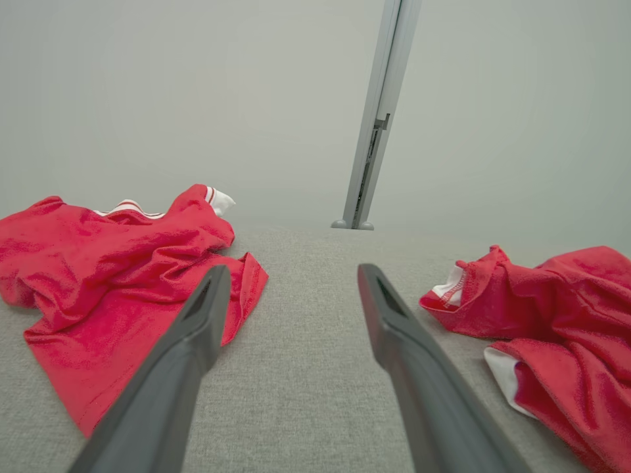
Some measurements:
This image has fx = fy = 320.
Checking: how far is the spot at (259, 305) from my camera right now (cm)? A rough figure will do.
29cm.
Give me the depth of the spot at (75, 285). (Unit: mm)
226mm.
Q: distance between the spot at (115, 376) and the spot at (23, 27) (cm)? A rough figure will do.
77cm.
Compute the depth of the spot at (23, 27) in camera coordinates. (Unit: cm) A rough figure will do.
58cm.
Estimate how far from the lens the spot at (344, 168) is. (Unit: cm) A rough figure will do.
79cm.
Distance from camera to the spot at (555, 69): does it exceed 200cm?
No.
